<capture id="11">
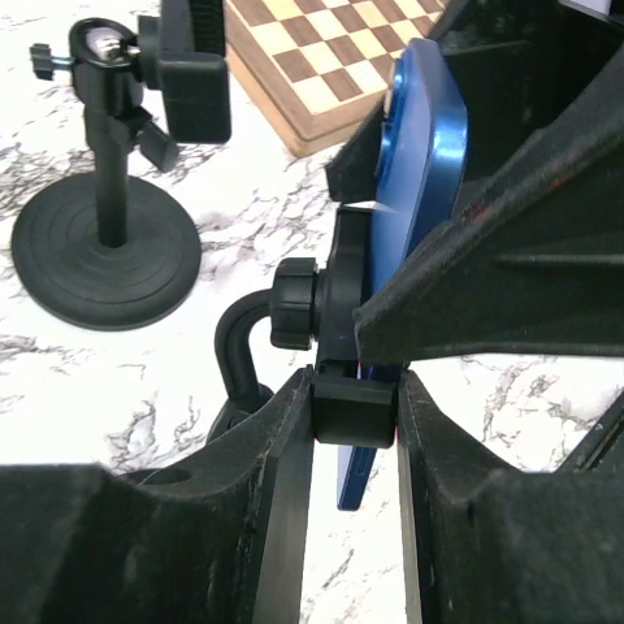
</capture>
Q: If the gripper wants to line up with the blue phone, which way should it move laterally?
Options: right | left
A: right
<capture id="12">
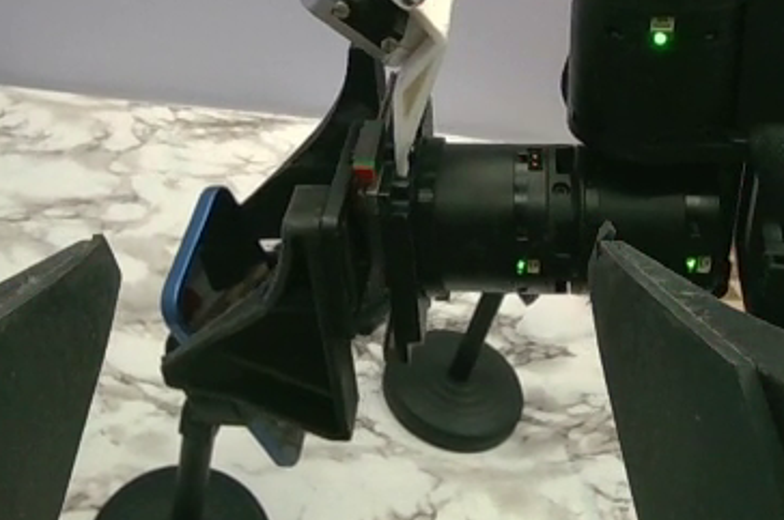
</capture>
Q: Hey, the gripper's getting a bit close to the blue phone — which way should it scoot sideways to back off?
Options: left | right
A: right
